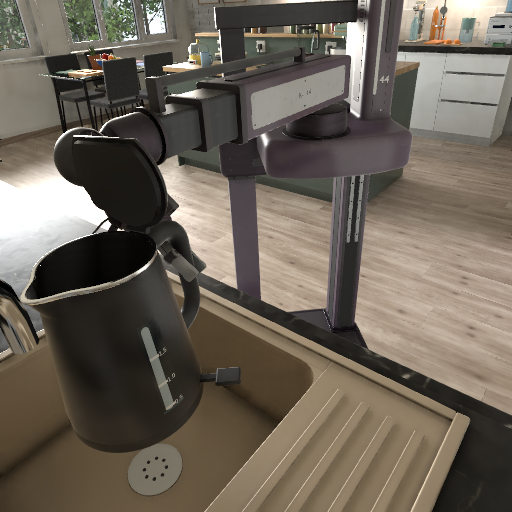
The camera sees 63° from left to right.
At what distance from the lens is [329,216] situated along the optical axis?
9.825ft

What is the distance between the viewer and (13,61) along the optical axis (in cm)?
474.4

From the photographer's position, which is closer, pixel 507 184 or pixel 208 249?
pixel 208 249

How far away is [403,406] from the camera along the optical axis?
0.518 meters

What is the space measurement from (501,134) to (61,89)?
5.102 meters

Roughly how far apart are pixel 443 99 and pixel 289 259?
2947mm

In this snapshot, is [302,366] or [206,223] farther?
[206,223]

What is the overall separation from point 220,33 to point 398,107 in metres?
2.414

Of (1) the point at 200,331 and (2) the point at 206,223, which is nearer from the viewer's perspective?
(1) the point at 200,331

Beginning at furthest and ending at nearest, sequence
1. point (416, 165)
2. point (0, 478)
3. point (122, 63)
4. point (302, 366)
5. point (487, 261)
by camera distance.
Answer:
point (122, 63)
point (416, 165)
point (487, 261)
point (0, 478)
point (302, 366)

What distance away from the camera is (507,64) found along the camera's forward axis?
371.7 cm

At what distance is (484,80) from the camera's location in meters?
3.880

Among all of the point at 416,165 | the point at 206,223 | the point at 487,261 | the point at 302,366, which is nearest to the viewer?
the point at 302,366

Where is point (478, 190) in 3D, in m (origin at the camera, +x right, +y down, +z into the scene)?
(1.754, -0.516, 3.267)

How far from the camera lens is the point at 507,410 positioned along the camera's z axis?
1.557 m

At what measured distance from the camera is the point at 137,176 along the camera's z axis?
15.40 inches

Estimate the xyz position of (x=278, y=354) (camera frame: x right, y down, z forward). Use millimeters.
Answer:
(34, 148, 622)

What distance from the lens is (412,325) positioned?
197.7 cm

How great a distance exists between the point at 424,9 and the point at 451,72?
2.330ft

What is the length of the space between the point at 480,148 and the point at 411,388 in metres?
4.294

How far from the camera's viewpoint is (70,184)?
12.380 ft

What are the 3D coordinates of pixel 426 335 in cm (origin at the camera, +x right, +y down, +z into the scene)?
(78.8, 36.7, 191.5)

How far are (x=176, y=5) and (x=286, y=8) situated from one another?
6.244m
